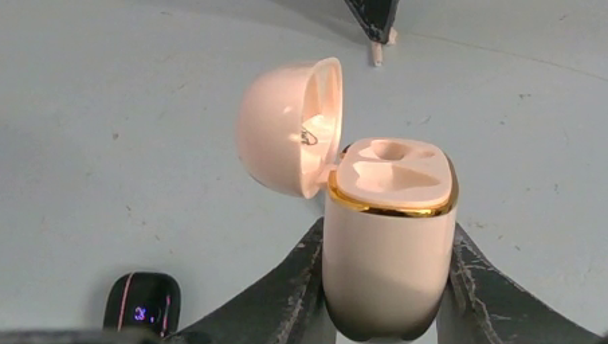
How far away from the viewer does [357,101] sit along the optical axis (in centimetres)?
41.3

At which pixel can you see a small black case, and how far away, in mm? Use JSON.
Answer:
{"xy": [142, 303], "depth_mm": 379}

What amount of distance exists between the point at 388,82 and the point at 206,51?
14.2 cm

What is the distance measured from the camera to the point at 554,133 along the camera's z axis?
0.373 m

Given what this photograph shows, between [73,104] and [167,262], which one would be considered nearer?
[167,262]

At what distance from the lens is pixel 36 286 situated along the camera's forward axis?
421mm

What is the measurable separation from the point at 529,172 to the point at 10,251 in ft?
1.181

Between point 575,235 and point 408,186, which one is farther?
point 575,235

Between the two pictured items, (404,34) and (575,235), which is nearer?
(575,235)

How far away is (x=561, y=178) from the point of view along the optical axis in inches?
14.30

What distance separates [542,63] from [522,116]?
0.145ft

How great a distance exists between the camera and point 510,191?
36.9 cm

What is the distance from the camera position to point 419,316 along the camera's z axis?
97mm

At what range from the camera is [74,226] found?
0.430 meters

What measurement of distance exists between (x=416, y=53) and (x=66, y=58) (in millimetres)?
271

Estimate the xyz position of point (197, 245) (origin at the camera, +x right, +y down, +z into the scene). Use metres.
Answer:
(-0.069, 0.049, 0.405)

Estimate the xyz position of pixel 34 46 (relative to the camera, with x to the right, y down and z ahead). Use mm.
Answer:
(-208, -99, 489)

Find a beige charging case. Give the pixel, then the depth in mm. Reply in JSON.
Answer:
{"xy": [388, 219], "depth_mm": 90}

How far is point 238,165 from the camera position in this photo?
1.369ft
